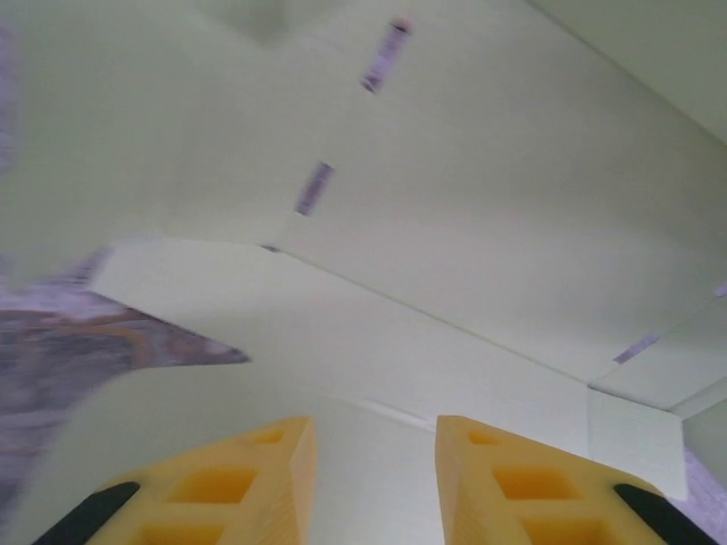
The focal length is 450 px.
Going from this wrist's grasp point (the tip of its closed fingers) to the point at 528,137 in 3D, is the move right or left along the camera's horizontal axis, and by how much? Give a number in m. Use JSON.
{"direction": "right", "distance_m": 0.045}

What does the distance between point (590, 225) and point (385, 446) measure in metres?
0.101

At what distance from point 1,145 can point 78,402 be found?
3.05 inches

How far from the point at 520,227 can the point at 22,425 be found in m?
0.150

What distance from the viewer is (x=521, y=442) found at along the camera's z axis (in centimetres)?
7.6

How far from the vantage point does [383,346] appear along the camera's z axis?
0.541 feet

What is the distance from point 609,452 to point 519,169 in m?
0.149

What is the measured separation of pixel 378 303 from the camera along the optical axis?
0.172m

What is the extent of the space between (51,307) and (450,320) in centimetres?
13.7

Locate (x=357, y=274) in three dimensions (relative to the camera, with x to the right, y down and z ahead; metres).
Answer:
(-0.004, 0.000, 0.168)

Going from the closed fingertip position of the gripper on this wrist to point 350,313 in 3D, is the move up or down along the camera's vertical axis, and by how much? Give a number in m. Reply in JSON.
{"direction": "up", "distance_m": 0.020}

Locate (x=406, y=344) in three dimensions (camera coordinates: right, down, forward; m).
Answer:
(0.014, 0.027, 0.171)

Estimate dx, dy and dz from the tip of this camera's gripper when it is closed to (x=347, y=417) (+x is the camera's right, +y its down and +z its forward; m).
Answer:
(-0.009, 0.012, 0.053)

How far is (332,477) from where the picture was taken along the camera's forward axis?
13.5 centimetres

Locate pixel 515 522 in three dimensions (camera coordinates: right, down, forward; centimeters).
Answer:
(1.8, 3.1, 5.5)

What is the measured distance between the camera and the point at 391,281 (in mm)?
170

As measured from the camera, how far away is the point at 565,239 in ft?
0.506

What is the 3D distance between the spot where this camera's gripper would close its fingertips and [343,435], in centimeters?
5.3

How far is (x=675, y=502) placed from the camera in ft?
0.707

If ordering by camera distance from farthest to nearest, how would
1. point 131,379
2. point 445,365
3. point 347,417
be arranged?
point 445,365 > point 347,417 > point 131,379

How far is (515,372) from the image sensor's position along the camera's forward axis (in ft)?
0.636

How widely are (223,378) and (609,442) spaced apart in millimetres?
181

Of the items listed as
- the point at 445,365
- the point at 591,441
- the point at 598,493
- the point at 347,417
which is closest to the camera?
the point at 598,493

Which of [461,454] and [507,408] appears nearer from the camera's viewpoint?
[461,454]

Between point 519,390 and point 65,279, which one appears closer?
point 65,279

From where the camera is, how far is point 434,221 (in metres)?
0.151

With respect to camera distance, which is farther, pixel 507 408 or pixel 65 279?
pixel 507 408
